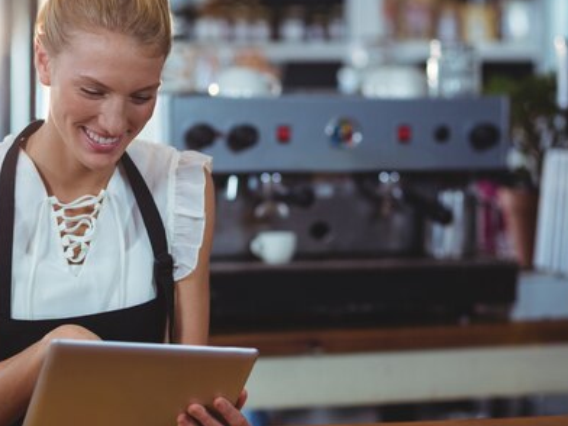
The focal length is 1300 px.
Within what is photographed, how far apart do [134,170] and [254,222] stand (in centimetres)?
93

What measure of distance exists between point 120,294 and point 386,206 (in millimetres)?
1130

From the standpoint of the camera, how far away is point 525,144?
3246 millimetres

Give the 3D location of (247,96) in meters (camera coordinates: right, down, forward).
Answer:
(-0.08, -0.24, 2.72)

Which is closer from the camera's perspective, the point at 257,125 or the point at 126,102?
the point at 126,102

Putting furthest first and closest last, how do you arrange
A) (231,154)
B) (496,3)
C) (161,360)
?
(496,3)
(231,154)
(161,360)

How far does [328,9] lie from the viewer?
19.4ft

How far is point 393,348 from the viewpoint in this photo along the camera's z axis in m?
2.70

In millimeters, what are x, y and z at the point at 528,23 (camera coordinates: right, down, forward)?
(1043, -808, 5579)

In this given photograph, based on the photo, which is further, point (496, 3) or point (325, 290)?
point (496, 3)

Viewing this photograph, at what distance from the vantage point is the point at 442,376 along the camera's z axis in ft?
9.00

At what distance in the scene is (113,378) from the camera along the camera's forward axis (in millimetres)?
1358

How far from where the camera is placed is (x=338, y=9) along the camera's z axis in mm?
5908

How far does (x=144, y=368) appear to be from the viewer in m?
1.35

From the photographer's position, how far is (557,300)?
9.55 feet

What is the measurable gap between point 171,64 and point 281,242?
0.49 m

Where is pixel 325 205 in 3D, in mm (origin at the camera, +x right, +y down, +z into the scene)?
(89, -17, 2806)

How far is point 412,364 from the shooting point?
2727 mm

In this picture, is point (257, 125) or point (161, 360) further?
point (257, 125)

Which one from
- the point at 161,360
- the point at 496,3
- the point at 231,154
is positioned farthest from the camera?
the point at 496,3

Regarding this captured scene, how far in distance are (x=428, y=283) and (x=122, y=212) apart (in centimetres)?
108

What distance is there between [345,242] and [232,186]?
29 cm

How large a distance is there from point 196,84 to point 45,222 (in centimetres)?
123
